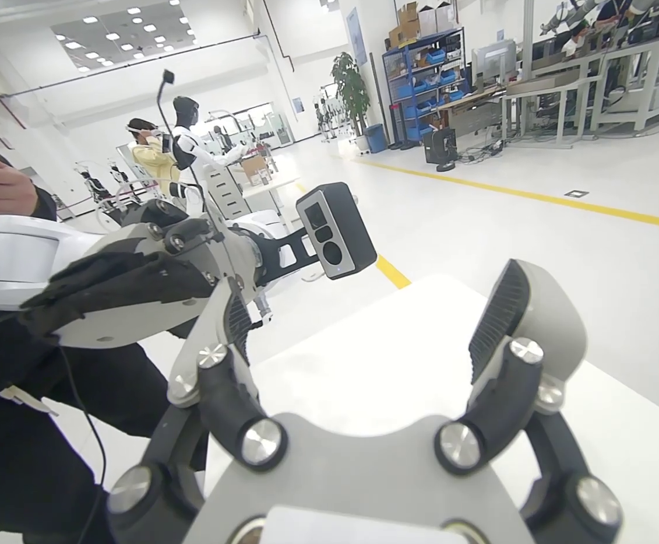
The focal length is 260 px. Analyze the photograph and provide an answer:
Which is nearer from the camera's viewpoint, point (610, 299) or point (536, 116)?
point (610, 299)

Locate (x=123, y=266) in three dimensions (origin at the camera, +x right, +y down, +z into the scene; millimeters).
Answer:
(-79, -3, 114)

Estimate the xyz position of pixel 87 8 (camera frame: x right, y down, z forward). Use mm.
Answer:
(-4345, -4818, 5056)

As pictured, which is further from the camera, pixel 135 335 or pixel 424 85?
pixel 424 85

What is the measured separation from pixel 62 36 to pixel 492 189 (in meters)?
8.24

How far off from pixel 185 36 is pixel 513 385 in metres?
8.01

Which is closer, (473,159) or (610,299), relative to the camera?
(610,299)

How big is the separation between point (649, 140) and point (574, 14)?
1.41m

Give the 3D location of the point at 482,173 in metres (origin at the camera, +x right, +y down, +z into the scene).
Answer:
(1.808, -1.162, 2.755)

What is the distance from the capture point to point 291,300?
204.9cm

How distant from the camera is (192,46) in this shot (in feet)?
18.64

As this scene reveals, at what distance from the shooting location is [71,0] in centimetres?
493.4

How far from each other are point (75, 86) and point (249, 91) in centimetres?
327.1

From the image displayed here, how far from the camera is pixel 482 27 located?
3.76 meters

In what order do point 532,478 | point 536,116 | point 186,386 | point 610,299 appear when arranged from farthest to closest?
point 536,116 → point 610,299 → point 532,478 → point 186,386

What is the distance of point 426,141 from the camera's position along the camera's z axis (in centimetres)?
345.8

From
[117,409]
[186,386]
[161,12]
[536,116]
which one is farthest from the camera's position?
[161,12]

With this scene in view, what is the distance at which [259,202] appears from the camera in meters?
3.46

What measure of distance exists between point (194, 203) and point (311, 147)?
4.38m

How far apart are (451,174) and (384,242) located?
5.354 feet

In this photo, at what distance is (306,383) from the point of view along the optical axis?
52.1cm

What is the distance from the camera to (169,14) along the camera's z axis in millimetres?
5413

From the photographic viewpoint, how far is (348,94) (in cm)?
502.6
